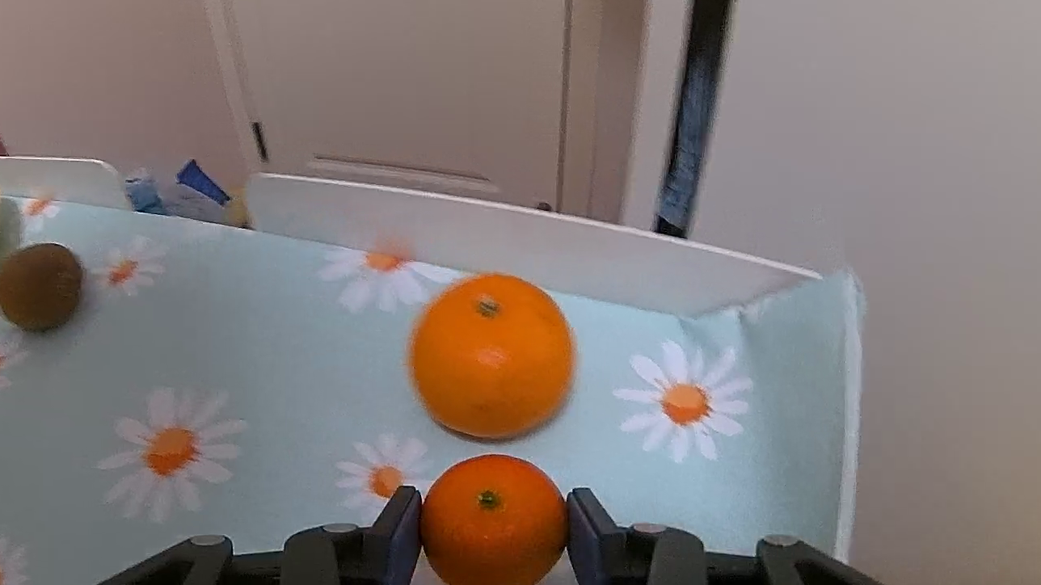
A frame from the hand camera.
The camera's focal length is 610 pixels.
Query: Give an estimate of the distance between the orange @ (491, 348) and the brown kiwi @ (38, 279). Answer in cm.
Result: 23.9 centimeters
